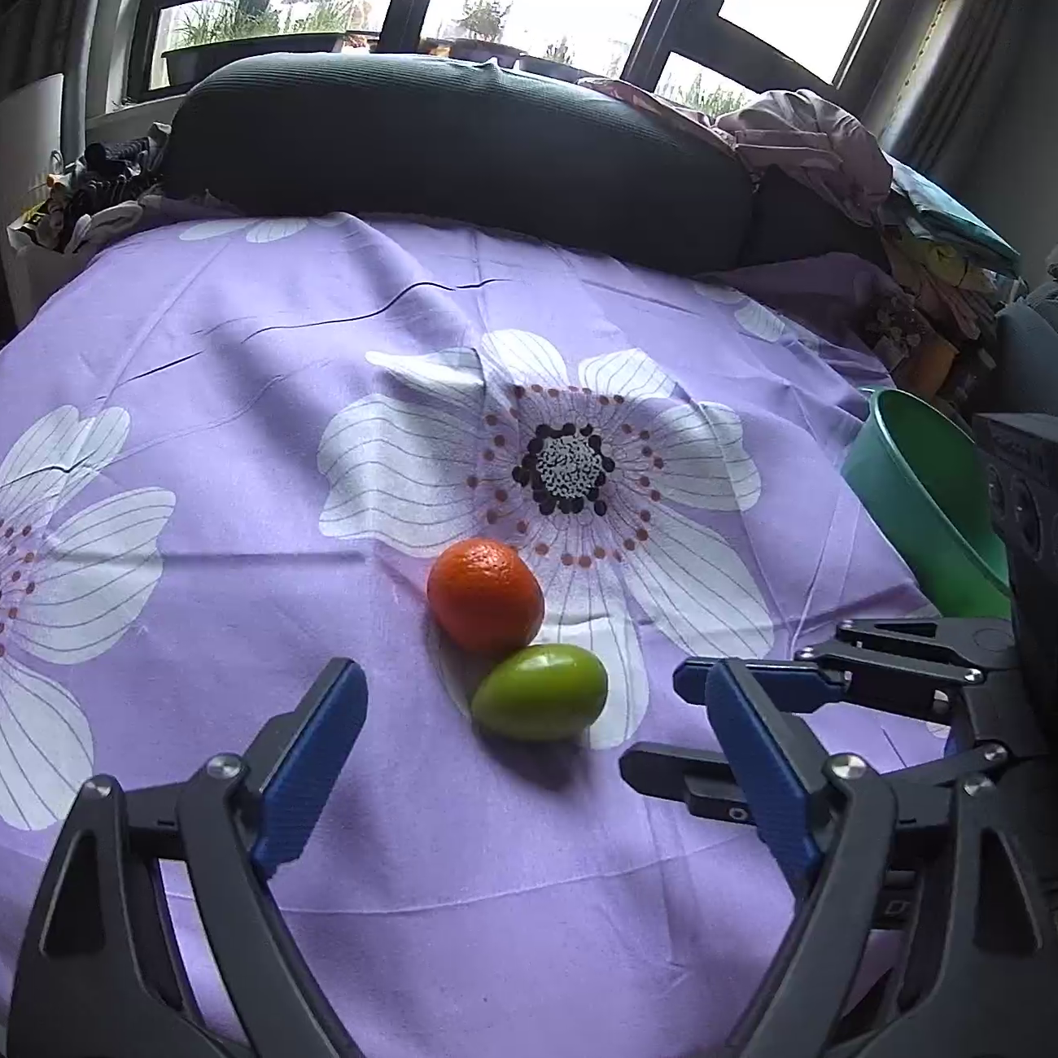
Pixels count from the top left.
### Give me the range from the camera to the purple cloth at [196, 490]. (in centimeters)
17

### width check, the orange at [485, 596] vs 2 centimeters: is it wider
yes

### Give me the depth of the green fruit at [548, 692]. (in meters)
0.15

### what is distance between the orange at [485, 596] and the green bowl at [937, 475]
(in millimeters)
413

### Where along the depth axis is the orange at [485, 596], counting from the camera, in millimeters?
155

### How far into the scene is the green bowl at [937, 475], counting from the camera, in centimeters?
34

